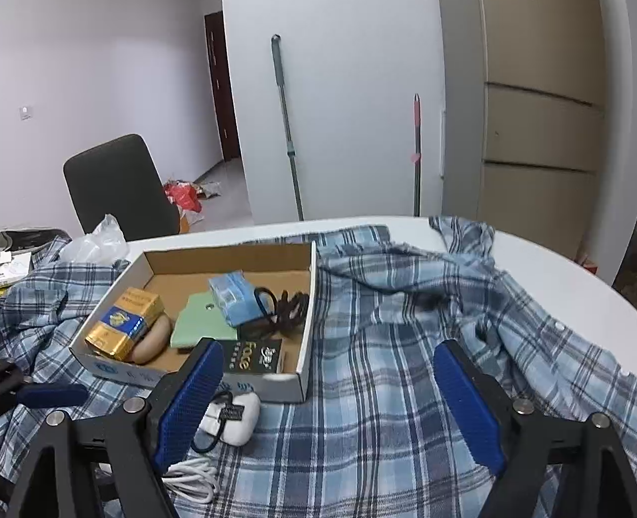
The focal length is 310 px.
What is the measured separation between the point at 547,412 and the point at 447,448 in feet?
0.246

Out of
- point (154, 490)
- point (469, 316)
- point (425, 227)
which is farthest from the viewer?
point (425, 227)

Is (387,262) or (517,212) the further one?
(517,212)

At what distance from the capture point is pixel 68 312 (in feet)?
1.006

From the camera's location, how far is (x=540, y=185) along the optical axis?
826mm

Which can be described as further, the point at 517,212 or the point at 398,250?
the point at 517,212

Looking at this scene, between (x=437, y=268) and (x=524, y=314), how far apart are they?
0.098 m

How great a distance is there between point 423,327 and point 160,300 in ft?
0.892

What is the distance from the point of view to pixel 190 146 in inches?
124.75

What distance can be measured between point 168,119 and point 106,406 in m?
3.219

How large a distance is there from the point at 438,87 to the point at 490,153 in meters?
0.531

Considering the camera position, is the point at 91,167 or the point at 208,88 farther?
the point at 208,88

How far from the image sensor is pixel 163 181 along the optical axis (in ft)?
8.838

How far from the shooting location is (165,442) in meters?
0.062

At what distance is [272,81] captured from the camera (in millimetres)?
1192

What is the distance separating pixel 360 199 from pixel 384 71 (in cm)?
62.0

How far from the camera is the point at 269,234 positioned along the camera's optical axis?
48.2 cm

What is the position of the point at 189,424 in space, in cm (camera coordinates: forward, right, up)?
(7.8, -4.0, -5.0)

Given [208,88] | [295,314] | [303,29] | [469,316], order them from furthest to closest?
[208,88], [303,29], [295,314], [469,316]

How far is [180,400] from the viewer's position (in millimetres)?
77

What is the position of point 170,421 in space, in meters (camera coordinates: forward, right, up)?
(0.068, -0.040, -0.044)

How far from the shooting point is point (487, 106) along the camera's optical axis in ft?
2.426

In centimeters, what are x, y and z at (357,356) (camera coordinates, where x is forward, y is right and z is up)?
(25.5, 3.3, -8.4)
